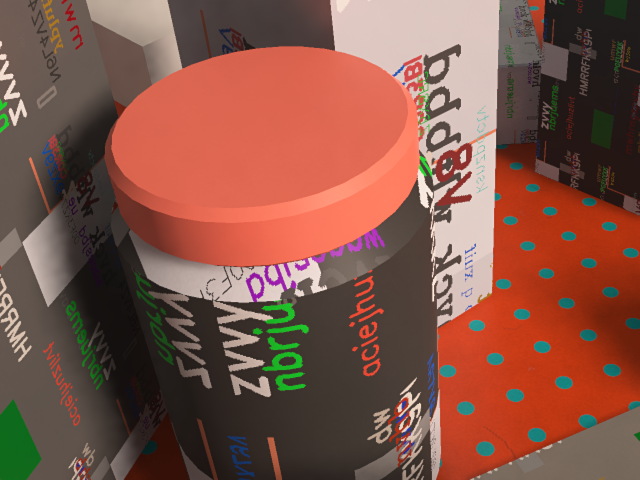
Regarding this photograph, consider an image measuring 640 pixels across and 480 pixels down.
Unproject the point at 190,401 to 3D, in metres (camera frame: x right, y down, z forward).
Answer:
(-0.030, 0.038, 0.214)

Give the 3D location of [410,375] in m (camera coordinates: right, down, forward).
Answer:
(0.021, 0.032, 0.218)

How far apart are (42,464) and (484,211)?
15.4 cm

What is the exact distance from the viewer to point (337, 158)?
0.606 feet

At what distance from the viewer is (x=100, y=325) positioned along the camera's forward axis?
25.2 cm

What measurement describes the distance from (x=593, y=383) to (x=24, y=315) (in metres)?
0.173

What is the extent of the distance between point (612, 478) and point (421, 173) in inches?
4.53

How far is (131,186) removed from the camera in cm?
18.5

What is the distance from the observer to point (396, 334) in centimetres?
20.5

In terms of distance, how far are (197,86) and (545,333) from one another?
0.156 m

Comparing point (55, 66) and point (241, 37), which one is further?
point (241, 37)

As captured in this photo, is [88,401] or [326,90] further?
[88,401]

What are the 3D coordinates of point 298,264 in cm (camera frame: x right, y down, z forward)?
(-0.4, 0.5, 18.4)

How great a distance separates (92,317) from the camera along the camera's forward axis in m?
0.248

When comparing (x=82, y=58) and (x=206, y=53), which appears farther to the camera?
(x=206, y=53)

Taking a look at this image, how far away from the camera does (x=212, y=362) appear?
199 millimetres

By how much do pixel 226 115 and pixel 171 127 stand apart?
1.2cm

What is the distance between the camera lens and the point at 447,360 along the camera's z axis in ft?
0.993

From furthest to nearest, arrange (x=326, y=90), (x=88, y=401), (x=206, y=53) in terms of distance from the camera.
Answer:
(x=206, y=53) > (x=88, y=401) > (x=326, y=90)

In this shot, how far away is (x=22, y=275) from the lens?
0.217 m

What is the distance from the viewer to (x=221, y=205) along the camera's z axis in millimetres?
176

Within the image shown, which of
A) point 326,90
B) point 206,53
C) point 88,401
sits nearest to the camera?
point 326,90

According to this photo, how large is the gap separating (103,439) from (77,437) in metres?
0.014
